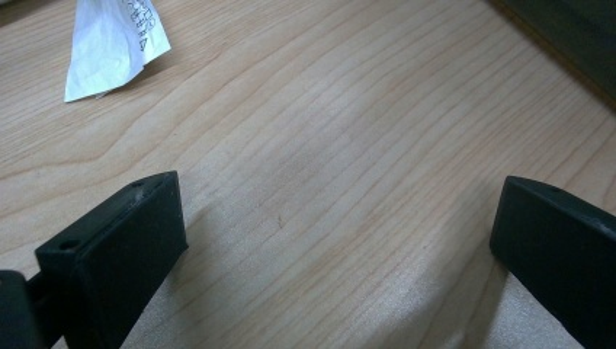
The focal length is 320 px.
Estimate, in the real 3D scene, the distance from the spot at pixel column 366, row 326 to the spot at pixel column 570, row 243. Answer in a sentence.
The spot at pixel column 366, row 326 and the spot at pixel column 570, row 243 are 2.0 in apart.

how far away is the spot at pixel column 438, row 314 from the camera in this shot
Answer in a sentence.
The distance between the lens and the spot at pixel column 438, row 314 is 3.5 in.

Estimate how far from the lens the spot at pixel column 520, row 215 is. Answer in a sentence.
The picture puts the spot at pixel column 520, row 215 at a depth of 3.0 in.

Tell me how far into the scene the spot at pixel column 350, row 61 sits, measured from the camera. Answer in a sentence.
As far as I can tell, the spot at pixel column 350, row 61 is 5.0 in from the camera.

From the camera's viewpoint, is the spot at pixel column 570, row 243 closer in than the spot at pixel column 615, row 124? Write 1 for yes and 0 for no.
1

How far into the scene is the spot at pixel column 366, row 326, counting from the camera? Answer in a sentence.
Along the camera's viewing axis, the spot at pixel column 366, row 326 is 3.4 in out.

